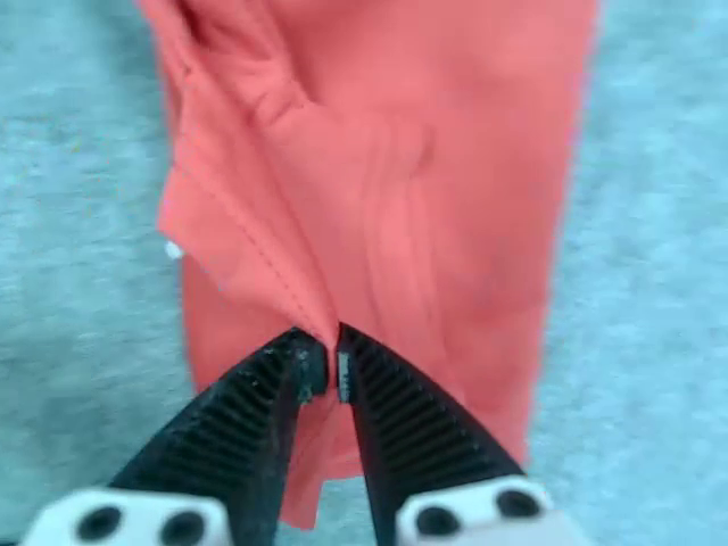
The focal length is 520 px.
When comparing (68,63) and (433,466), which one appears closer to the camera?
(433,466)

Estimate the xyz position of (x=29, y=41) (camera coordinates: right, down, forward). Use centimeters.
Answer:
(-8.5, -5.8, 13.3)

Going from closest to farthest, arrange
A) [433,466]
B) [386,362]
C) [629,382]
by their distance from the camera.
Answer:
[433,466]
[386,362]
[629,382]

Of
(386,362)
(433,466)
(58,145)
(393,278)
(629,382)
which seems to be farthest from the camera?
(629,382)

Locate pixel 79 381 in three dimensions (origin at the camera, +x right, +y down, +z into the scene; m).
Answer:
(-0.094, 0.039, 0.175)

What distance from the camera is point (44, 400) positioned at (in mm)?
175

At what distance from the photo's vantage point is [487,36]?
0.523 feet

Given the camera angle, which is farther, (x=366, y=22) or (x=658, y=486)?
(x=658, y=486)

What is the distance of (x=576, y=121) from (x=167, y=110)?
13.4cm

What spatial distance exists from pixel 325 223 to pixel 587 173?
0.101m

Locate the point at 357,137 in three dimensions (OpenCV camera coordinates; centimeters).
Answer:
(0.0, -4.0, 16.0)

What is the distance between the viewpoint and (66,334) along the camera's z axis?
6.59 inches

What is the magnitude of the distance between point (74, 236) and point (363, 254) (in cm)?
8.9

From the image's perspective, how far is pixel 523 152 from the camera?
178 mm

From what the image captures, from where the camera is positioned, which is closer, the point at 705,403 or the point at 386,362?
the point at 386,362

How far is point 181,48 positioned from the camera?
13.5 centimetres

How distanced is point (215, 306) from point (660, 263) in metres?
0.181

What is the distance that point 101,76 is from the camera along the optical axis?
14.0 centimetres

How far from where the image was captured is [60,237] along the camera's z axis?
0.508 ft

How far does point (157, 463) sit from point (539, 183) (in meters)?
0.152

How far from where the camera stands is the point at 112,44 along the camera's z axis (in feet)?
0.453

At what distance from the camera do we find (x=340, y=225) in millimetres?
168

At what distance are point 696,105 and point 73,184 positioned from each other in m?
0.214
